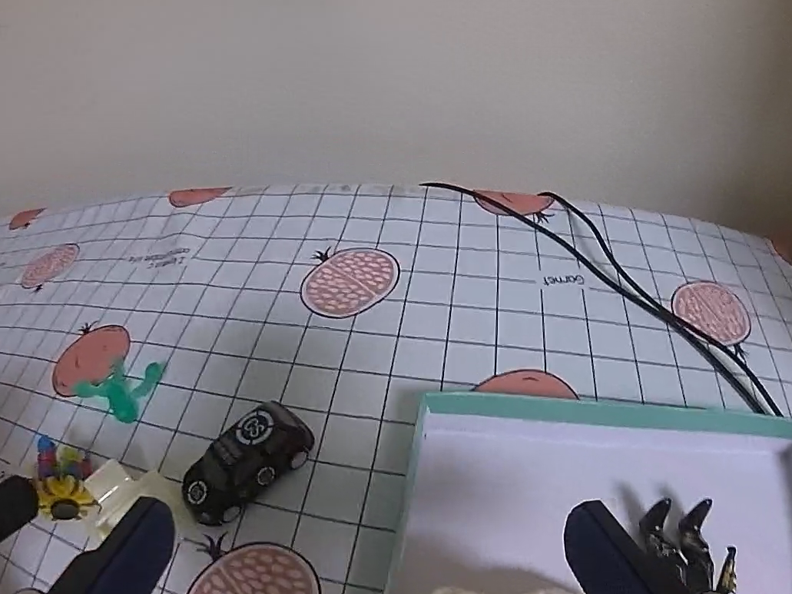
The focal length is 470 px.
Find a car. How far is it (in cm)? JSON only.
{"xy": [269, 440], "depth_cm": 21.8}
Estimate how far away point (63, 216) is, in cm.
45.7
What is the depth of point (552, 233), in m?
0.32
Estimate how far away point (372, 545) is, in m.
0.21
